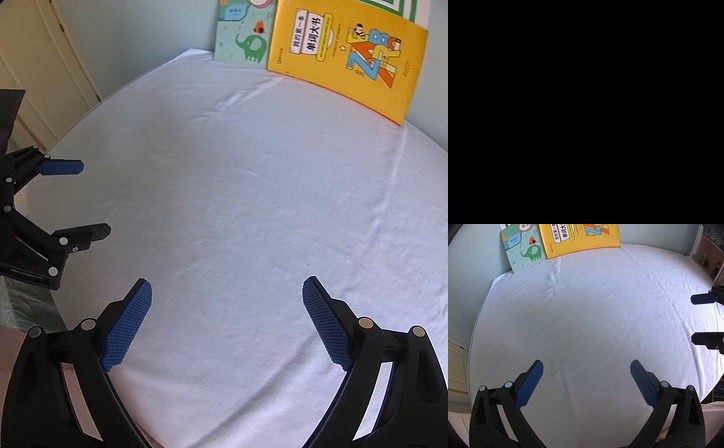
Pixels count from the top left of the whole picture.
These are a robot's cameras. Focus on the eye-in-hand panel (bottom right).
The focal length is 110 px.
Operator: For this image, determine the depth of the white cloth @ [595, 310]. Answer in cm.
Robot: Roughly 22.8 centimeters.
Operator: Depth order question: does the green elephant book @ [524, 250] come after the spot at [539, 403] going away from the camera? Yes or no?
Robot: yes
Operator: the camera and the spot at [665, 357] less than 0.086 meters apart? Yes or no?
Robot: no
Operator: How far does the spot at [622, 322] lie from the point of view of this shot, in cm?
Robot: 21.0 centimeters or so.
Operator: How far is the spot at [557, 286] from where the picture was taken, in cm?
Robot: 27.3 centimeters or so.
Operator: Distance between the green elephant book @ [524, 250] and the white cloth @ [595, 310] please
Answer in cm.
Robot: That's roughly 42.7 centimeters.
